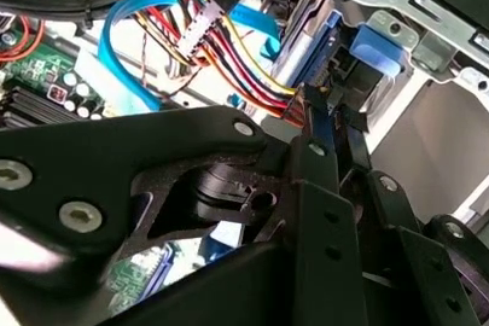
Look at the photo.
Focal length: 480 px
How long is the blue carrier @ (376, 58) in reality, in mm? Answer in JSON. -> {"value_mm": 18}
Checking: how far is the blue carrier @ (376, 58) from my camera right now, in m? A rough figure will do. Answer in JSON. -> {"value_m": 0.15}
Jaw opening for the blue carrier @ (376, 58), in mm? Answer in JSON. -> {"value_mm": 10}
